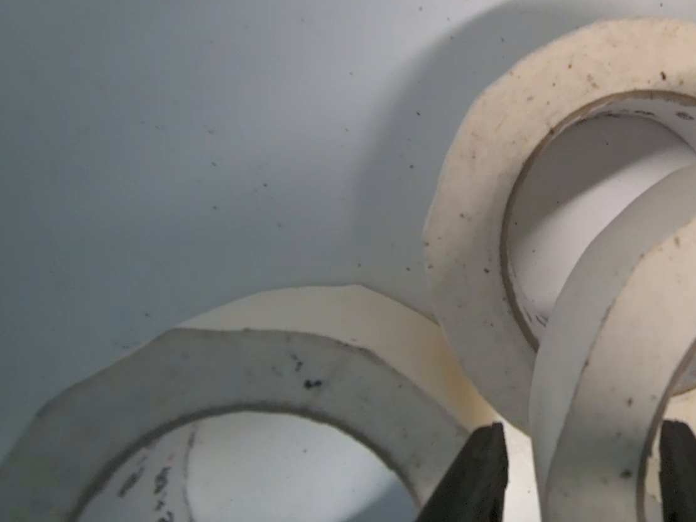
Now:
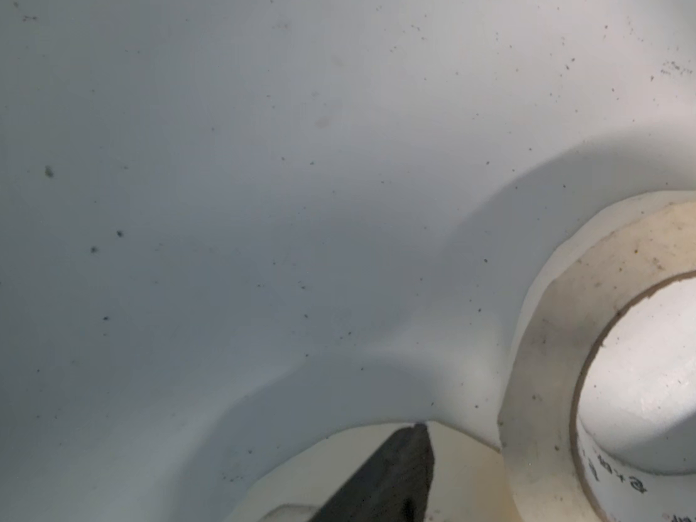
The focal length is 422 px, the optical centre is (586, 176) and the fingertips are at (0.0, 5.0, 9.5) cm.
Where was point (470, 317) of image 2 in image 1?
[400, 174]
